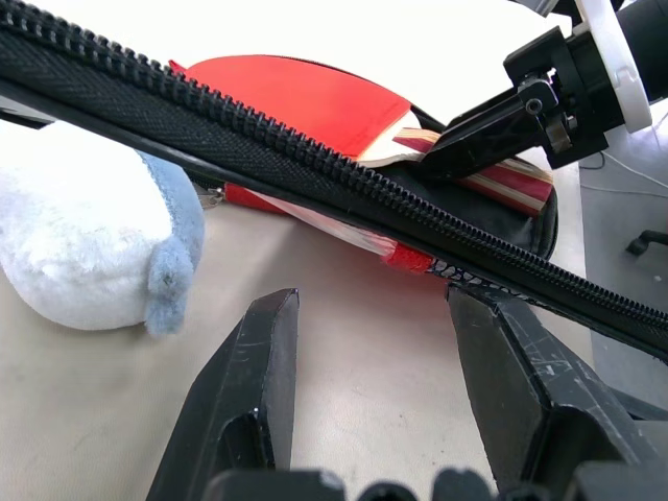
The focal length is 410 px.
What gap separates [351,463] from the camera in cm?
14.1

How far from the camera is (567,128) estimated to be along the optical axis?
0.593 ft

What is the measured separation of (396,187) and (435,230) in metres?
0.013

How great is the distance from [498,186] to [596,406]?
0.180 metres

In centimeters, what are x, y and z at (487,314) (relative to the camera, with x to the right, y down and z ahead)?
(3.1, 1.3, 8.4)

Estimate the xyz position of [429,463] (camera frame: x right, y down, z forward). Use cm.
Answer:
(3.4, 7.5, 14.5)

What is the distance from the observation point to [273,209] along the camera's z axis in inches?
8.00

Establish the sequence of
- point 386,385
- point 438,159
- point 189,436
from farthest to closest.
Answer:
point 438,159 → point 386,385 → point 189,436

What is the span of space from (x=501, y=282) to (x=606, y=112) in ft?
0.402

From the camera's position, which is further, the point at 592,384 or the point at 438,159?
the point at 438,159

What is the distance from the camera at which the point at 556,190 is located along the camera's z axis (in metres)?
0.262

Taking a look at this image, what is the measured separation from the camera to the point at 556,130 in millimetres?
182

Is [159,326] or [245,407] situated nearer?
[245,407]

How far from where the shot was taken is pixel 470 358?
0.093 meters

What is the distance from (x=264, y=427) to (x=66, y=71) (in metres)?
0.067

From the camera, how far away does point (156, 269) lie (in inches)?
4.67

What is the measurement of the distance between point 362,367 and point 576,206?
0.603 feet

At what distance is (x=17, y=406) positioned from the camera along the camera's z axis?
0.421 ft

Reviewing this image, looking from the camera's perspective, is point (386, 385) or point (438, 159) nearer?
point (386, 385)

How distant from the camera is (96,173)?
125 mm

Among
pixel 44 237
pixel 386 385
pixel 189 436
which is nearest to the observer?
pixel 189 436

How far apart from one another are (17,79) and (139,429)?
4.30 inches

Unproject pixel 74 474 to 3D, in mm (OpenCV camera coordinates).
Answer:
(-77, 66, 121)
